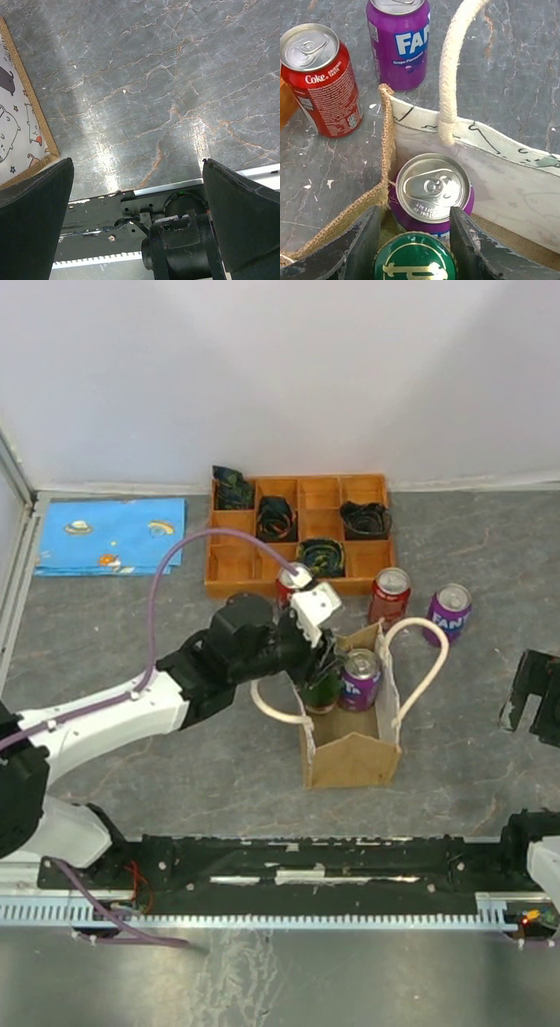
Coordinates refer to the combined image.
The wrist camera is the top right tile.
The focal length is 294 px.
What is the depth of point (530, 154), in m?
0.186
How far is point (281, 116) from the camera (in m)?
0.343
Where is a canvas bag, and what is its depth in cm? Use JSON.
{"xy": [535, 198], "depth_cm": 23.5}
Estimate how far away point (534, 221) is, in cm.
27.1
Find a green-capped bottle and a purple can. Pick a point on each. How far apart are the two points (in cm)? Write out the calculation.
Green-capped bottle: at (414, 273), depth ≈ 9.9 cm
Purple can: at (433, 189), depth ≈ 20.9 cm
Gap across the image ≈ 2.6 cm
Depth gap = 20.9 - 9.9 = 11.0 cm
Total distance = √(gap across the image² + depth gap²) = √(2.6² + 11.0²) = 11.3 cm
